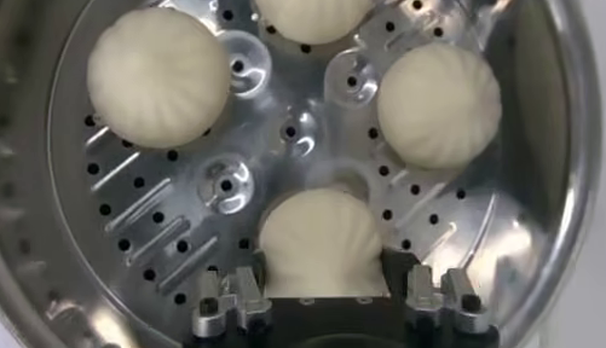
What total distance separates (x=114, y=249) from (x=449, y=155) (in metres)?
0.20

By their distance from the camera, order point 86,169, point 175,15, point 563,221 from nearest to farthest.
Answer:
point 563,221, point 175,15, point 86,169

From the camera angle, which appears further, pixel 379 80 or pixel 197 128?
pixel 379 80

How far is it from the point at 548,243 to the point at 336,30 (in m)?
0.16

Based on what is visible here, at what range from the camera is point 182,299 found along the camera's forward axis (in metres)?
0.24

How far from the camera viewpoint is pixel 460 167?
0.26 m

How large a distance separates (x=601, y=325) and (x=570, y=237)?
12.48 inches

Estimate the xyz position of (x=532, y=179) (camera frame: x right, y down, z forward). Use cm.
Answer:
(12.6, 0.3, 21.5)

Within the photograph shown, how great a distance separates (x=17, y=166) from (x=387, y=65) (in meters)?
0.22

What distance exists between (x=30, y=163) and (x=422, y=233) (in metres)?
0.23

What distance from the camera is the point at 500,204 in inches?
9.90

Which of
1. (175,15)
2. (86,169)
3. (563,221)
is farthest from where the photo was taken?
(86,169)

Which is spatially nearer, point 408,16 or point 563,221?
point 563,221

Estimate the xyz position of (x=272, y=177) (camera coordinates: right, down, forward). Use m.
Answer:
(-0.019, 0.002, 0.248)

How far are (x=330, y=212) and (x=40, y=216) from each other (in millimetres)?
155

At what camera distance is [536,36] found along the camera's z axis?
20.6cm

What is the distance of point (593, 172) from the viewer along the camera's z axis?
18.7 centimetres

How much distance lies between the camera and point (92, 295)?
8.61 inches

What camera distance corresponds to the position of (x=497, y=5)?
0.22 m

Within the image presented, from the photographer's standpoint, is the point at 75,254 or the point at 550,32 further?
the point at 75,254

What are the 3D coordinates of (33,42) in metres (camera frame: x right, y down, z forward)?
(-0.141, -0.069, 0.207)

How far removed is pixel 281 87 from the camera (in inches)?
9.79

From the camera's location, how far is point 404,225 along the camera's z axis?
258 mm
